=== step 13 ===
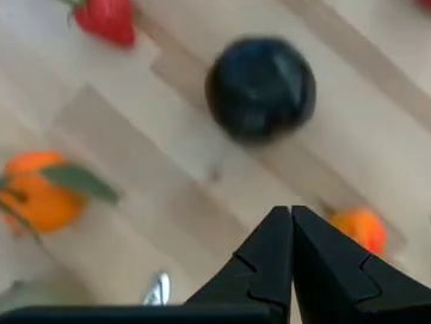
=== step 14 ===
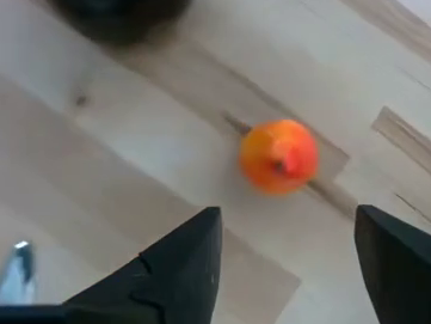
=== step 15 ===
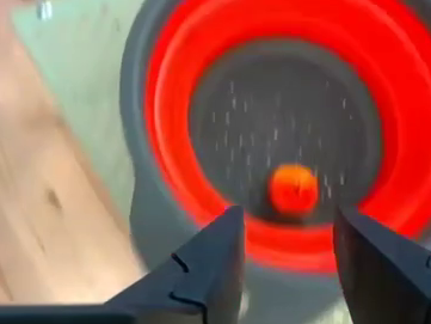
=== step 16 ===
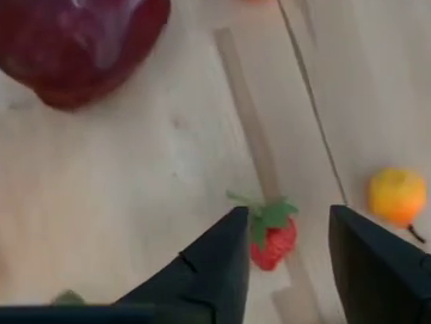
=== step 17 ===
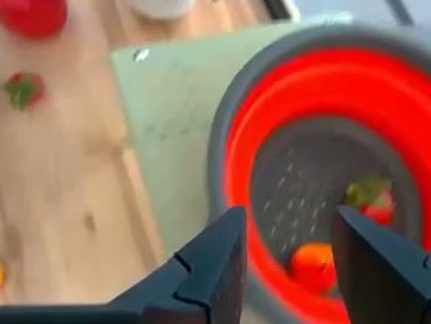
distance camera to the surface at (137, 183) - 410 mm
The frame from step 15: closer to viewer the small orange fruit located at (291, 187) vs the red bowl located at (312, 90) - the small orange fruit
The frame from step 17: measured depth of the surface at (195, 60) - 310 mm
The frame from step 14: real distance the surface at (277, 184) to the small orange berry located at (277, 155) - 14 mm
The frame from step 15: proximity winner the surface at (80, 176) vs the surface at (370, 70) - the surface at (370, 70)
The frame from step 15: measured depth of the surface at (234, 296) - 87 mm
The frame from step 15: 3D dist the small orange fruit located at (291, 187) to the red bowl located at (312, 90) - 82 mm
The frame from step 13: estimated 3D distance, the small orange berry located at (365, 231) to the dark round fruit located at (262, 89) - 94 mm
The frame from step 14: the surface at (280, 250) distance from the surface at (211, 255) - 89 mm
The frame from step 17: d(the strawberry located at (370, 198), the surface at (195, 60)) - 169 mm
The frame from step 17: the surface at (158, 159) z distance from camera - 279 mm
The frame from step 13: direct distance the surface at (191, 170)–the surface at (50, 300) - 104 mm
